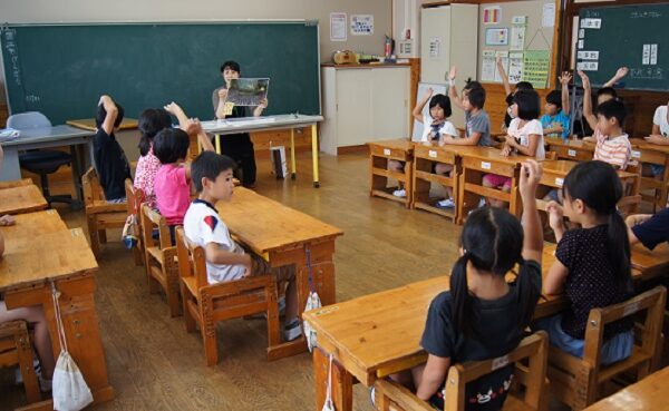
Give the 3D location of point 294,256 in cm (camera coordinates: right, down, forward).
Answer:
(-18, 23, 281)

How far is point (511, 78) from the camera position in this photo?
7859 mm

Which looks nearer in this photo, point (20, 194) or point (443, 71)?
point (20, 194)

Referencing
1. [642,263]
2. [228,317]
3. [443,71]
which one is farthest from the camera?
[443,71]

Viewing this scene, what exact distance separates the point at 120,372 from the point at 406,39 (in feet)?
23.2

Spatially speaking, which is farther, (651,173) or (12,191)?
(651,173)

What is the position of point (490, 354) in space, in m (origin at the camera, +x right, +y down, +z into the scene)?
(0.42, 0.41, 1.67)

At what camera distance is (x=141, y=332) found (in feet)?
10.8

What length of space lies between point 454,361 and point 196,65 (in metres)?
6.59

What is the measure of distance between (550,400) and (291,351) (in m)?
1.19

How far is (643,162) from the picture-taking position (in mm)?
5047

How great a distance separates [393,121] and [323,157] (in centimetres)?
124

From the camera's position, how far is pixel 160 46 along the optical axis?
23.9 feet

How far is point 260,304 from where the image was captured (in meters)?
2.89

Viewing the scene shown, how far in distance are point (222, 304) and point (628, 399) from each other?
1806mm

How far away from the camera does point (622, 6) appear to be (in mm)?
6531

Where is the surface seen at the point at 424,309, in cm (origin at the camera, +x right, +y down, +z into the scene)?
(29, 33, 198)

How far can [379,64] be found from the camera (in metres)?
8.44

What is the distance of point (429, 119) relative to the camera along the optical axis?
564 centimetres

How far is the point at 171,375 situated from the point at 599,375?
182 cm

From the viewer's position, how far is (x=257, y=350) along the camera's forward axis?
120 inches

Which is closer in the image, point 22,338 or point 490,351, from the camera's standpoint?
point 490,351

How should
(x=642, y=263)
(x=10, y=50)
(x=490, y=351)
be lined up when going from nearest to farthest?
(x=490, y=351)
(x=642, y=263)
(x=10, y=50)
